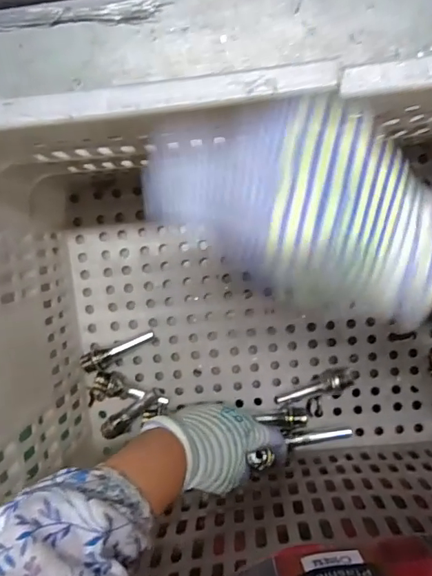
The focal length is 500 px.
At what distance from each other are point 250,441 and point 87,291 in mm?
244

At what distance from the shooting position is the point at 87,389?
56.2 centimetres

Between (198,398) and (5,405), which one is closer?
(5,405)

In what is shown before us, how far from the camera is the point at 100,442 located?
0.57 meters

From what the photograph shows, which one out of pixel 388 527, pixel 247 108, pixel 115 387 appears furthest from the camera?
pixel 115 387

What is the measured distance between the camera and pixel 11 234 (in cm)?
41.5

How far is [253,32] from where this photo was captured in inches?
14.03

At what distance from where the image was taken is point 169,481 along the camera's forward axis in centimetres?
37.9

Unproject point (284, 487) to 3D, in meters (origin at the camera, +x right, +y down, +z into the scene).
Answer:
(0.062, 0.183, 0.464)

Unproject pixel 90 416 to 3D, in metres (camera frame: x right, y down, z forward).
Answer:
(-0.143, 0.146, 0.565)

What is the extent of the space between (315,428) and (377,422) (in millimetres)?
69

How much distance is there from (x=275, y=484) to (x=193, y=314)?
0.633 ft

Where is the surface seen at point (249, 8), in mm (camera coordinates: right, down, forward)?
(24, -202, 356)

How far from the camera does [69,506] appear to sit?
0.31 metres

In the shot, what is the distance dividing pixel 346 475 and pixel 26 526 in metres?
0.30

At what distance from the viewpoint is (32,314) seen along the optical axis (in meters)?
0.45

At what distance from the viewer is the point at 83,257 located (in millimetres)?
551

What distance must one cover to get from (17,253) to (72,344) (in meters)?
0.17

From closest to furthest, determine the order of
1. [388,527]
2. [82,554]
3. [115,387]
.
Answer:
[82,554], [388,527], [115,387]

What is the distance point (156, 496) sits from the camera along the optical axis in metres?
0.37

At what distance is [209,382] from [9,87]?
356 mm

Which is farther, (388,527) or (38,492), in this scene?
(388,527)

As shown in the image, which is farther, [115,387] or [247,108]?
[115,387]
